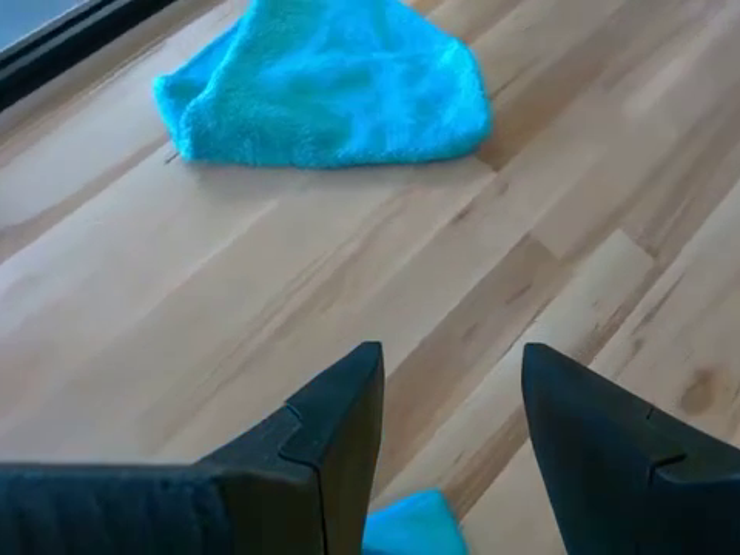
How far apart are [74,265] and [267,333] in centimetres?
13.0

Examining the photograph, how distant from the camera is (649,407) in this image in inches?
2.83

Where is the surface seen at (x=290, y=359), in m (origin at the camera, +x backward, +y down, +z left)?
(-0.311, 0.051, 0.048)

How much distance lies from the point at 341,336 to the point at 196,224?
0.401ft

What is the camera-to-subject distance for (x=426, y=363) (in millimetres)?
310

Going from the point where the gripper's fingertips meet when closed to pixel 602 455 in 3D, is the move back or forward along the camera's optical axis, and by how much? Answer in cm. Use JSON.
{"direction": "back", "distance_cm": 4.0}

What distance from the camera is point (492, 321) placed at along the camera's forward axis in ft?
1.044

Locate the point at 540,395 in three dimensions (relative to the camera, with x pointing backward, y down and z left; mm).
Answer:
(-91, 22, -32)

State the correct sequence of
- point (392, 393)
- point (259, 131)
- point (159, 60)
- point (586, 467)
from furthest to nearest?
1. point (159, 60)
2. point (259, 131)
3. point (392, 393)
4. point (586, 467)

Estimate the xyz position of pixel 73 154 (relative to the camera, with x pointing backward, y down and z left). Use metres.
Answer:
(-0.354, -0.083, 0.199)

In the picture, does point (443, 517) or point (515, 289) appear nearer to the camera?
point (443, 517)

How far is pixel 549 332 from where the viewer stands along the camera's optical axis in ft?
1.035

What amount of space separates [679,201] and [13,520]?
40.5cm

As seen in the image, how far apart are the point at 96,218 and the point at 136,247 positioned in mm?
34

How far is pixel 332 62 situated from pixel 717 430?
0.361 m

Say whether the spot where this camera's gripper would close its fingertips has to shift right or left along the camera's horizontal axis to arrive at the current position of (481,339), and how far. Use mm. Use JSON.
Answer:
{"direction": "right", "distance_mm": 52}

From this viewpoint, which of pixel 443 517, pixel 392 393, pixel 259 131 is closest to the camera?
pixel 443 517

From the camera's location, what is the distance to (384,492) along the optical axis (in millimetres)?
287

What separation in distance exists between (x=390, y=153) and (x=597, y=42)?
8.09 inches

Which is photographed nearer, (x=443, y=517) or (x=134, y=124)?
(x=443, y=517)

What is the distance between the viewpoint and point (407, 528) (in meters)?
0.268

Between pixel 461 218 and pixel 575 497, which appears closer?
pixel 575 497

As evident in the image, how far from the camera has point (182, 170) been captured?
0.351m

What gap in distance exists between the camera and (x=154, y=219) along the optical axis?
34.0cm

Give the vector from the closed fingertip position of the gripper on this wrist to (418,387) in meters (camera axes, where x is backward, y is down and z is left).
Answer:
(-0.197, 0.048, -0.010)

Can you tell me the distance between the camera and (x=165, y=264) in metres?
0.330

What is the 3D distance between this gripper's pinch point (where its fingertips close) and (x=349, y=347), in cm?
20.9
